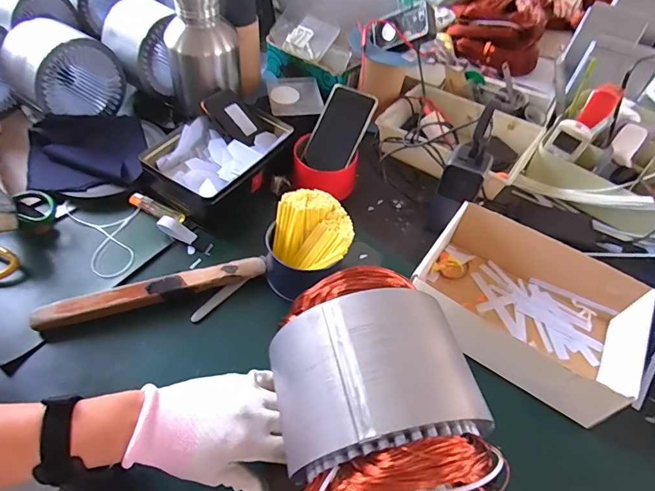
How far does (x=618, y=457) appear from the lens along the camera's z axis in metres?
0.477

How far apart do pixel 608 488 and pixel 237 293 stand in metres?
0.464

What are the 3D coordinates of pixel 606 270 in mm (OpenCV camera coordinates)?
(362, 33, 567)

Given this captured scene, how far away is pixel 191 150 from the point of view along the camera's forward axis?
654mm

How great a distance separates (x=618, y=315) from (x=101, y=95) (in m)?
0.868

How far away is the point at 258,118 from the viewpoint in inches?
27.72

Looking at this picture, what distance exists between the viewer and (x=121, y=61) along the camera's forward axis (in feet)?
2.352

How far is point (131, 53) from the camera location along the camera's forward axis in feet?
2.408

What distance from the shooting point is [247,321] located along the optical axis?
50.7 centimetres

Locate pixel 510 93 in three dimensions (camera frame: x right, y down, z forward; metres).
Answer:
(0.351, -0.293, 0.827)

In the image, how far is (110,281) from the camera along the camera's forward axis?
21.00 inches

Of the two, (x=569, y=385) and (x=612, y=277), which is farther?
(x=612, y=277)

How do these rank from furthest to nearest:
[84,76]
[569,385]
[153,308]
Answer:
1. [84,76]
2. [153,308]
3. [569,385]

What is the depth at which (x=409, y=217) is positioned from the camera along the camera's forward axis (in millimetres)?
676

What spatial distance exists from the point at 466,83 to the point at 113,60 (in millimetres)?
660

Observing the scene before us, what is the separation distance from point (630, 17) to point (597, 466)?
827 mm

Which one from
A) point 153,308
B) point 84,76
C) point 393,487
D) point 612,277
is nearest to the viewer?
point 393,487

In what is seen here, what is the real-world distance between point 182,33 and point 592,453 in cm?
80.9

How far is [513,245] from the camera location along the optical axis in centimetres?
61.4

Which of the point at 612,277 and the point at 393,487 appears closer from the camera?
the point at 393,487

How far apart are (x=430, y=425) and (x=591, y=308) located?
1.371 ft

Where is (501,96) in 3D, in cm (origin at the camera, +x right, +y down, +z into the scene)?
(33.6, -29.1, 83.4)
